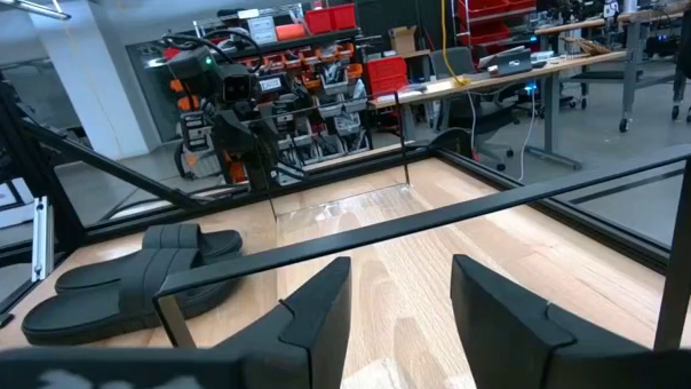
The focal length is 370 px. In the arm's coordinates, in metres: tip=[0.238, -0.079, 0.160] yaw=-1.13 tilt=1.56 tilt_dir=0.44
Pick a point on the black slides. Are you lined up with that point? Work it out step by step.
Black slides: at (135, 280)
Spot straight below the gripper: below the picture
Offset right in the picture ≈ -0.280 m
Offset up in the picture ≈ 0.243 m
Picture right, in the arm's axes = (cos(yaw), sin(yaw)) = (cos(-1.13), sin(-1.13)) = (0.427, -0.904)
Picture up, in the arm's axes = (-sin(yaw), cos(yaw)) = (0.904, 0.427)
Move = offset right × picture right + offset up × picture up = -0.280 × (0.427, -0.904) + 0.243 × (0.904, 0.427) = (0.100, 0.357) m
Goal = tip + move = (0.238, -0.079) + (0.100, 0.357) = (0.338, 0.278) m
Distance to move = √(0.100² + 0.357²) = 0.371 m
Lined up (within 0.02 m)? 0.371 ≥ 0.02, so no
